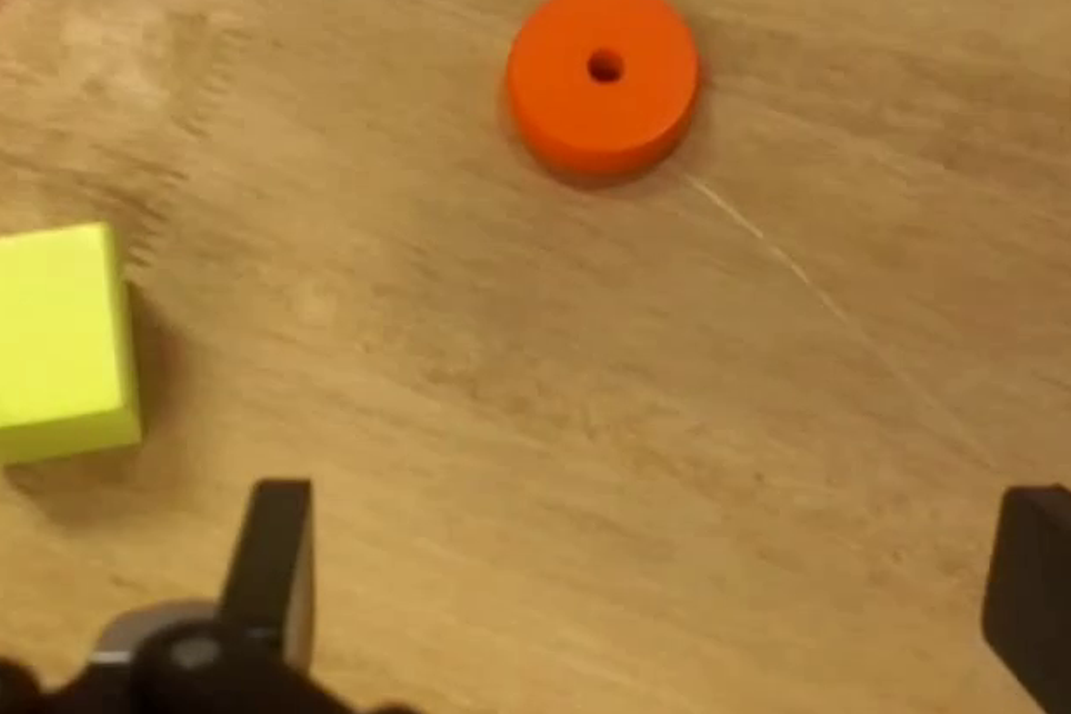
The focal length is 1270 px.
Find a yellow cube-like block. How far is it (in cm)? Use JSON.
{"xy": [49, 368], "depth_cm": 21.7}
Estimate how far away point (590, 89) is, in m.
0.241
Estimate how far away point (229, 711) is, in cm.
10.6
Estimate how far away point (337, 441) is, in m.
0.240
